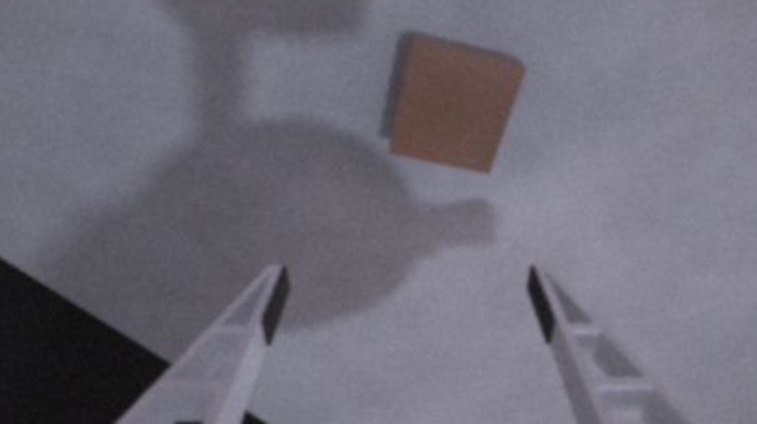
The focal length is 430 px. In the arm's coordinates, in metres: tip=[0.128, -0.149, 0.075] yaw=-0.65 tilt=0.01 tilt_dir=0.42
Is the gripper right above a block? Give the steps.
Block: pixel (455, 103)
Where the gripper would land: (408, 199)
Error right in the picture ≈ 0.013 m
Error up in the picture ≈ 0.039 m
Picture right, in the arm's axes = (cos(yaw), sin(yaw)) = (cos(-0.65), sin(-0.65)) = (0.796, -0.605)
Picture up, in the arm's axes = (-sin(yaw), cos(yaw)) = (0.605, 0.796)
Move = error right × picture right + error up × picture up = 0.013 × (0.796, -0.605) + 0.039 × (0.605, 0.796) = (0.034, 0.023) m
Target = tip + move = (0.128, -0.149) + (0.034, 0.023) = (0.162, -0.126) m
Distance to move = √(0.034² + 0.023²) = 0.041 m
Lined up (within 0.02 m)? 0.041 ≥ 0.02, so no
